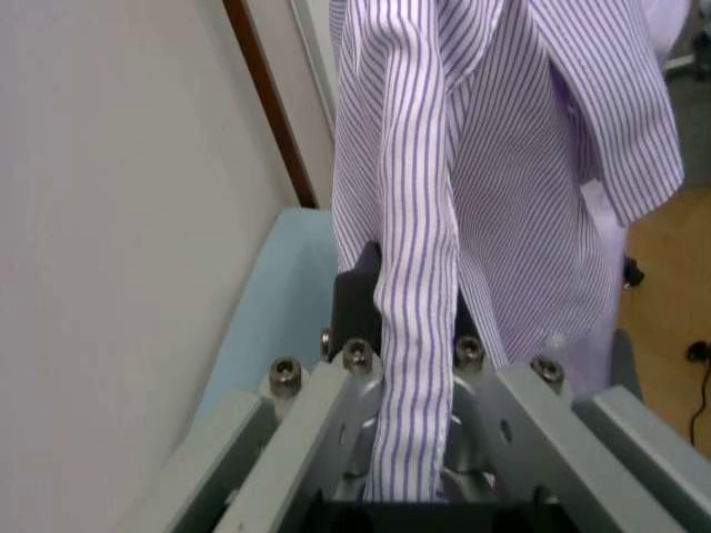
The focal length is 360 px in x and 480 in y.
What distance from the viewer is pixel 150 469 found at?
0.504 m

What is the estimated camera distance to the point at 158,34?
24.30 inches

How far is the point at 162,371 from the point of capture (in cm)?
54.0

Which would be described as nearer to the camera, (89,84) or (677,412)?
(89,84)

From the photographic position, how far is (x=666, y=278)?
125.8 centimetres

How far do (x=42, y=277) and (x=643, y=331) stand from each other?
1535 mm

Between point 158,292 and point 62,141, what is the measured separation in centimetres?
19.1

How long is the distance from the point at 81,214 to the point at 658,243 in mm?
1721

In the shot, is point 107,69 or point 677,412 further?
point 677,412

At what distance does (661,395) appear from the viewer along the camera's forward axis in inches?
42.39

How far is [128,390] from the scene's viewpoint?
487 millimetres

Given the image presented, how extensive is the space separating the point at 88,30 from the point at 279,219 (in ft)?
1.478

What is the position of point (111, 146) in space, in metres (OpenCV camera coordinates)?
(-0.347, -0.131, 0.512)

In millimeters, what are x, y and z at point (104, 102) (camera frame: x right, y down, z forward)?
(-357, -178, 512)

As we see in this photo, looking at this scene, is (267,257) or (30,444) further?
(267,257)

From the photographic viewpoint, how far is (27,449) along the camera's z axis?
381 mm

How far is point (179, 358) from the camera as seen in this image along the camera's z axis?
571mm
